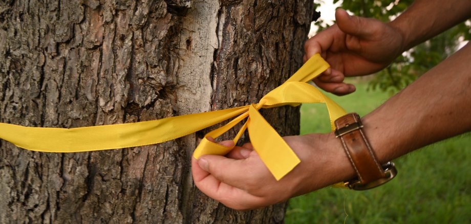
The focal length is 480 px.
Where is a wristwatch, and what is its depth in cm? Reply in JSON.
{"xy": [361, 155], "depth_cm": 38.0}
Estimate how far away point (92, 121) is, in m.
0.43
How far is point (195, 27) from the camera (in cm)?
44.8
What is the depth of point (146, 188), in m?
0.44
